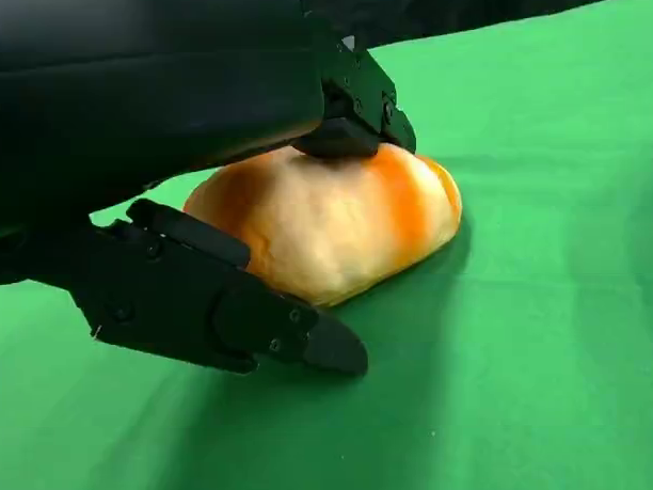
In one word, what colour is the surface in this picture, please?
Green

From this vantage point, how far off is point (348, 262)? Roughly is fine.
~142 millimeters.

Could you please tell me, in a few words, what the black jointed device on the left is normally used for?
Gripping and picking up objects

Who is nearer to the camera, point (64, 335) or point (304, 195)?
Point (304, 195).

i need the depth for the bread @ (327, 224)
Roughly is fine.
~139 millimeters.

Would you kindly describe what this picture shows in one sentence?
A black robotic gripper is positioned around a rounded, cream-coloured object with orange-brown stripes, which looks like a bread roll, on a green surface.

